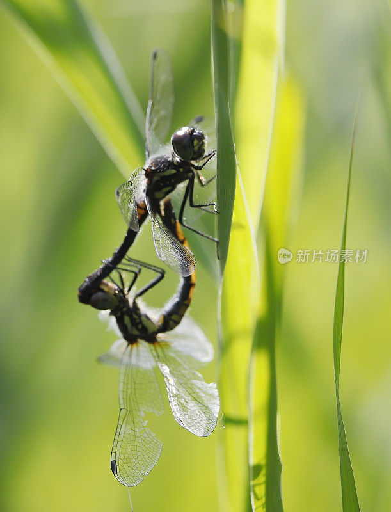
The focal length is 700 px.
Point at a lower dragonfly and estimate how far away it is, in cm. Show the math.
Position in the image: (150, 352)
Edge pixels: (150, 470), (163, 204)
Size in pixels = √((163 − 150)² + (470 − 204)²) = 266 px
Real size ≈ 4.5 cm
Distance = focal length × real size ÷ size in pixels = 700 × 4.5 ÷ 266 = 11.8 cm
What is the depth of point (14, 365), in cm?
12.2
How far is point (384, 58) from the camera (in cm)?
10.0
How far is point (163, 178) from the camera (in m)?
0.11
